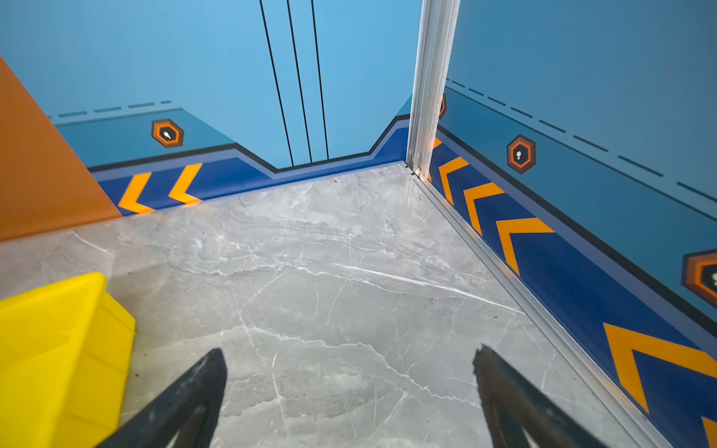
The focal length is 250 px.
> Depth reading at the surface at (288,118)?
45.7 cm.
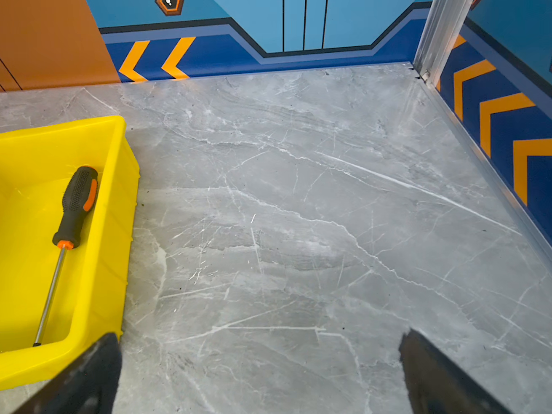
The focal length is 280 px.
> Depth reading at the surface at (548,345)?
25.0 cm.
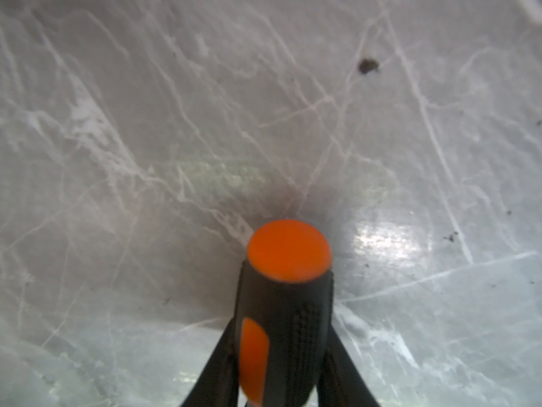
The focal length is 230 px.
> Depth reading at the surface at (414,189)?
7.2 cm.
